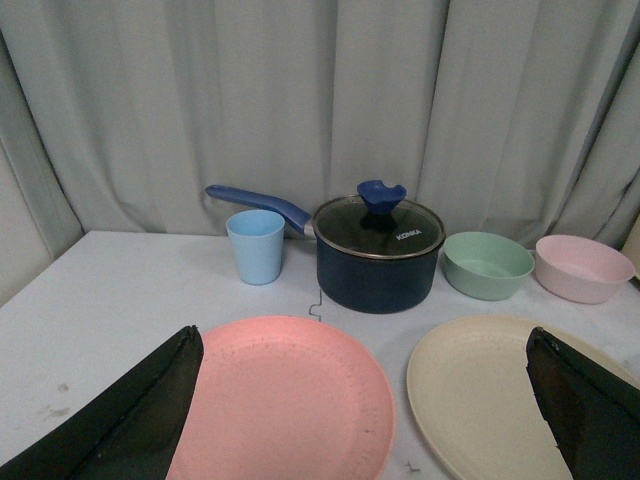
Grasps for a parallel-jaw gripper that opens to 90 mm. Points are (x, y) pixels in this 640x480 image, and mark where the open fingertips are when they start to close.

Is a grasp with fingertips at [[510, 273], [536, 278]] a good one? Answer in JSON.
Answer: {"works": true}

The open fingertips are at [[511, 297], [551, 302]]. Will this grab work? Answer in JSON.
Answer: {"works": false, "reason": "finger_hits_object"}

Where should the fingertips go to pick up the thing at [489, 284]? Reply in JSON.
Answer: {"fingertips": [[507, 272], [538, 279]]}

